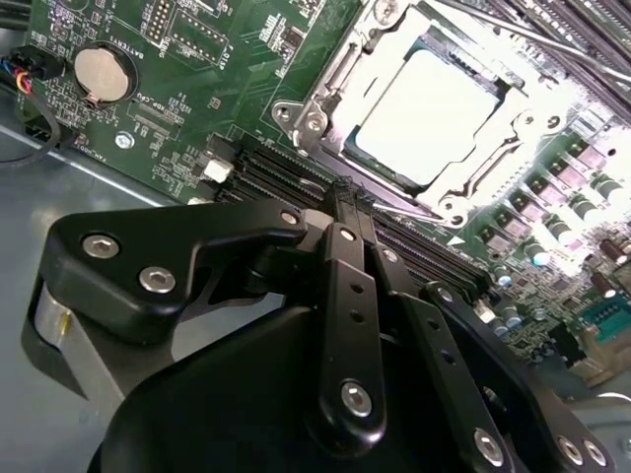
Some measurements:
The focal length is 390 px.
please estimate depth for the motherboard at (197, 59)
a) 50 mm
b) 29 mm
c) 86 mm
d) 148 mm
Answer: d)
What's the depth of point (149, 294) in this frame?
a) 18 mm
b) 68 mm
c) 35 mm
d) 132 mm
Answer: b)
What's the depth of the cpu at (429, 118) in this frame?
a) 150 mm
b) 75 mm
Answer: a)
